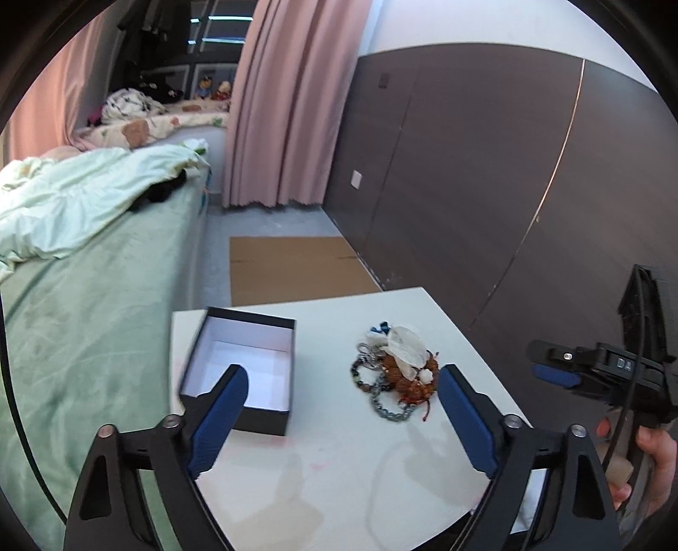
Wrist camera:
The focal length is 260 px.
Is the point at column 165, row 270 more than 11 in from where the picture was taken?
Yes.
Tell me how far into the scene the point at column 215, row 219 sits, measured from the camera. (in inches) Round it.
56
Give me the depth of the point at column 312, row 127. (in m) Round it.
1.37
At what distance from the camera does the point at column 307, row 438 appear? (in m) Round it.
0.24
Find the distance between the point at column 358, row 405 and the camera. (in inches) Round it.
11
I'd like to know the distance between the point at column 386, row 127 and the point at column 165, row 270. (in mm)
1167
